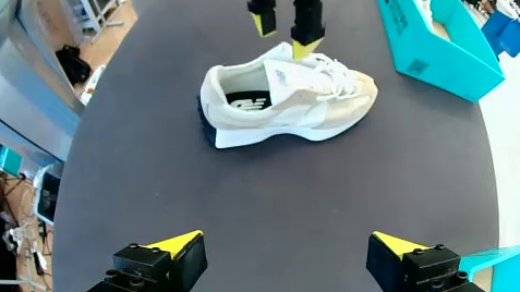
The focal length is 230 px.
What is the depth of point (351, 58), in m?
0.452
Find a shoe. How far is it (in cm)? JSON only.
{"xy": [282, 101], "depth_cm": 27.9}
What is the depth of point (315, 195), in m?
0.340
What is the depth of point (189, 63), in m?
0.387
